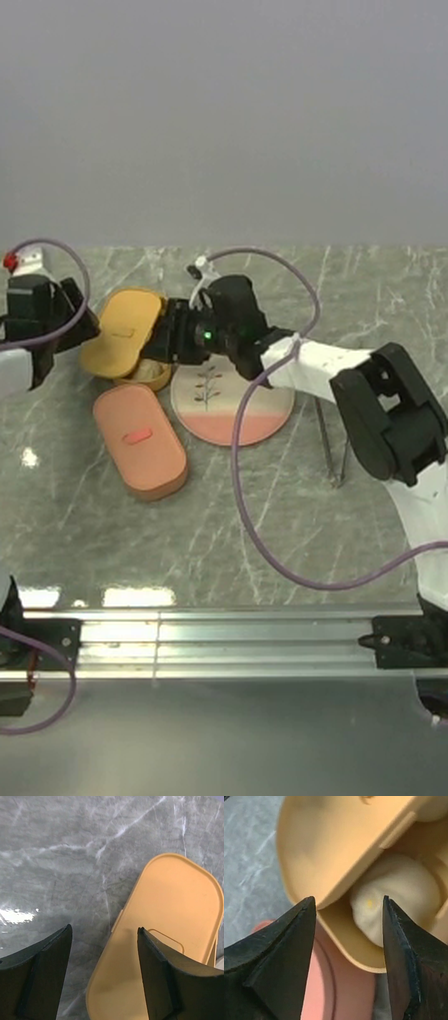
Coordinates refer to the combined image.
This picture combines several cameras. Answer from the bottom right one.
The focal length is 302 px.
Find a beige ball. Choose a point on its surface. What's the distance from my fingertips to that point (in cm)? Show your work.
Where the fingertips would meet: at (347, 905), depth ≈ 14.9 cm
Beige ball: at (402, 894), depth ≈ 16.7 cm
Ahead = object depth − fingertip depth = 16.7 − 14.9 = 1.8 cm
Right of the fingertips ≈ 3.0 cm
Down from the fingertips ≈ -0.3 cm
Distance = √(ahead² + right² + down²) = √(1.8² + 3.0² + (-0.3)²) = 3.5 cm
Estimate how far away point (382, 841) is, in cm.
14.9
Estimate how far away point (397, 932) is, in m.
0.099
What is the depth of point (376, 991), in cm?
21.5
